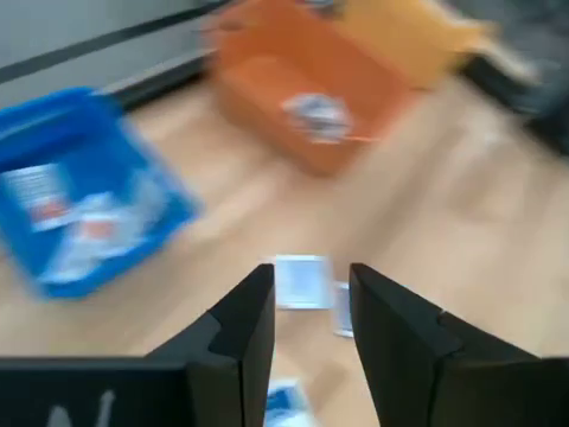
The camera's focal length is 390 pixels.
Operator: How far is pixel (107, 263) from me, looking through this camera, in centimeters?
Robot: The depth is 24.7 centimeters.
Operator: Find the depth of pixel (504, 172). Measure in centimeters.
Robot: It's roughly 51.7 centimeters from the lens.
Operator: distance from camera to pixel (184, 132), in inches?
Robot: Somewhere near 15.4 inches.
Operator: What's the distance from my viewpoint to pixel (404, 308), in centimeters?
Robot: Maybe 7.6 centimeters.
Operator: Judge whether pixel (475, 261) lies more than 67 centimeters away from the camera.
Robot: No.
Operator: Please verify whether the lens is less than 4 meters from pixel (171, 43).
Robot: Yes.
